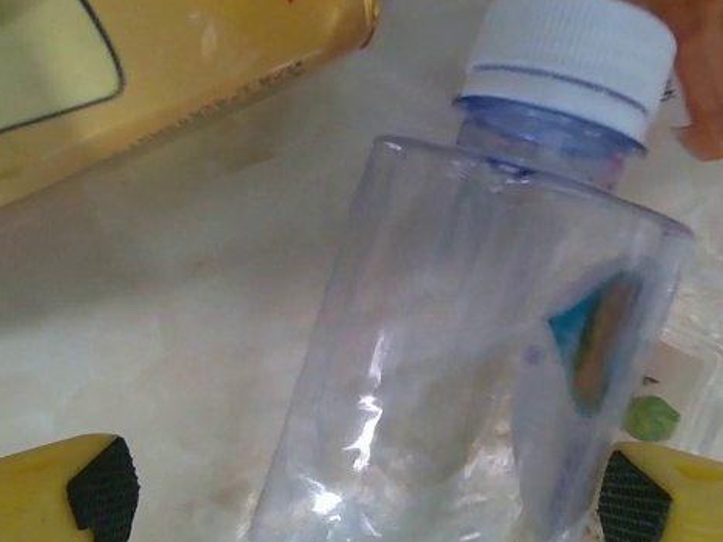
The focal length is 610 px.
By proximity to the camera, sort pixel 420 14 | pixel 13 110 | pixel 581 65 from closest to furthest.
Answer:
pixel 13 110 → pixel 581 65 → pixel 420 14

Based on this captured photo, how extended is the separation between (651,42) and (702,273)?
0.077 m

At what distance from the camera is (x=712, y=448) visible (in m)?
0.154

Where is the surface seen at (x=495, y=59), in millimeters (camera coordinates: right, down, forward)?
(20, -32, 90)

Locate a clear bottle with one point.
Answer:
(464, 384)

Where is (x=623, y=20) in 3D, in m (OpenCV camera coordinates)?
(0.038, -0.036, 0.086)

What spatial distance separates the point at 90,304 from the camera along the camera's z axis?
0.401ft

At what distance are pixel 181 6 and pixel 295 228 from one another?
2.61 inches

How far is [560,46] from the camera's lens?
0.087 metres

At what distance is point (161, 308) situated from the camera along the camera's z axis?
12.5 cm

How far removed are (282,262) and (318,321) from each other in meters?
0.015

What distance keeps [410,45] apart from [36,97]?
79 millimetres

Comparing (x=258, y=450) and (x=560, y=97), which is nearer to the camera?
(x=560, y=97)

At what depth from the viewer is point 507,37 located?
0.089 m

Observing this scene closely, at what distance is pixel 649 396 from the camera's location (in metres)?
0.148

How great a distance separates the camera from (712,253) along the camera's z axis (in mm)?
143

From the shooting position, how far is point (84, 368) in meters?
0.125

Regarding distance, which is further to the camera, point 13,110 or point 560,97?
point 560,97
